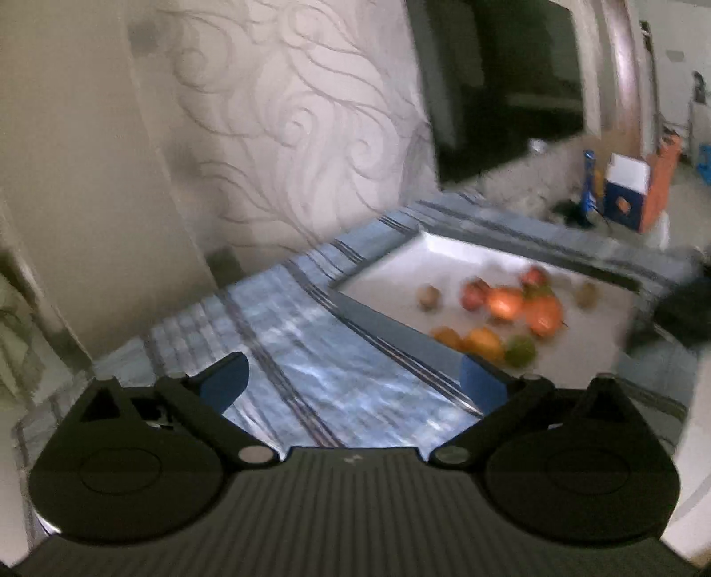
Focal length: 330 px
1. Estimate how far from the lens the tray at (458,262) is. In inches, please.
16.5 inches
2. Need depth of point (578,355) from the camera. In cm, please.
24.4 centimetres
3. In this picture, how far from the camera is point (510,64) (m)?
0.685 metres
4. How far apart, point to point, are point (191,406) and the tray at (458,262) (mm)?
391 millimetres
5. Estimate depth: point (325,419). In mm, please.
270 millimetres
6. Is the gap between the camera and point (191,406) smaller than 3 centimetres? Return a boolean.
false
